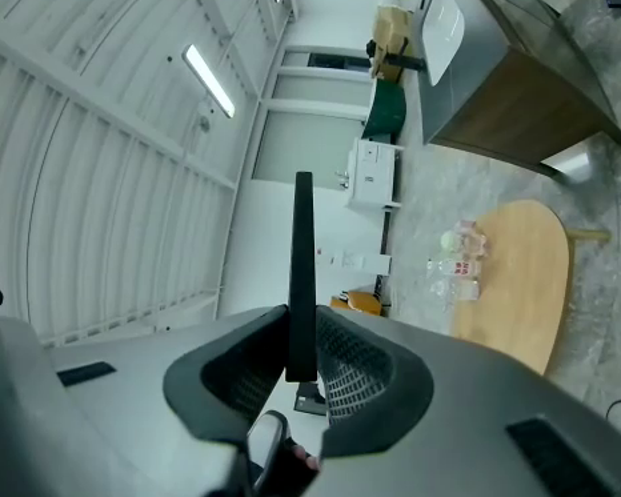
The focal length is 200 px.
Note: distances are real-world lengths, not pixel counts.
how far away is the spot at <373, 297> from the spot at <328, 300> Answer: Approximately 2.5 feet
From the camera, how far is the spot at <169, 233>? Answer: Approximately 7.2 feet
How far is the spot at <169, 233> located from the spot at <381, 204>? Answer: Approximately 9.8 feet
